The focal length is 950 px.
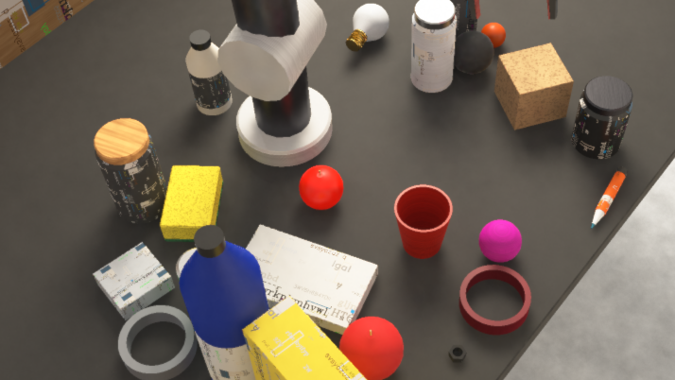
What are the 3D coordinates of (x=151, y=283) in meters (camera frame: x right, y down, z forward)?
(-0.245, 0.123, 1.255)

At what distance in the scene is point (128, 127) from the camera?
1261 millimetres

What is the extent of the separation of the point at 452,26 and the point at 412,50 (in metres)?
0.079

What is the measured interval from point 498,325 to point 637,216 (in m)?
1.056

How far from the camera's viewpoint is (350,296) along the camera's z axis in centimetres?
123.6

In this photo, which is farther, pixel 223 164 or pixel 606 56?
pixel 606 56

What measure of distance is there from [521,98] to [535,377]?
76.4 centimetres

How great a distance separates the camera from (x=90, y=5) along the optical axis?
1.631m

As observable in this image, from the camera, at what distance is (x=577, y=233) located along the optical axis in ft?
4.279

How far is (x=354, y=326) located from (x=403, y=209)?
0.194 m

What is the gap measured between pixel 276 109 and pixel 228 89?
0.473 ft

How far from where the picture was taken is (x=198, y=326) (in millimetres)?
1034

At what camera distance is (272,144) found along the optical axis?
1381mm

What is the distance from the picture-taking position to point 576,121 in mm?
1359

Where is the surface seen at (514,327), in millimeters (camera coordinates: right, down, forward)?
(226, 176, 1214)

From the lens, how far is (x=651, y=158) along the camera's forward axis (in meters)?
1.376

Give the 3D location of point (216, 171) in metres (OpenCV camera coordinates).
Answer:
(-0.171, -0.026, 1.351)

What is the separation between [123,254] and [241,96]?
1.111 feet

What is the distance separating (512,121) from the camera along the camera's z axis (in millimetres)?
1415
